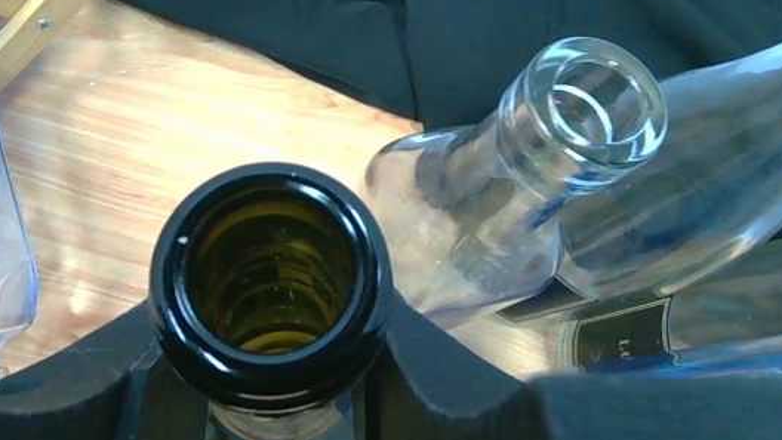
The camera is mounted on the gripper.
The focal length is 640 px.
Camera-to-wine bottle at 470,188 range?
0.160 m.
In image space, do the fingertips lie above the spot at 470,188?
No.
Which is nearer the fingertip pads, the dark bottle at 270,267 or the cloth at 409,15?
The dark bottle.
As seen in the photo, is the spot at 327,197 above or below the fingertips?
Above.
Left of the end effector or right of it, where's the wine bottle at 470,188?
Right.
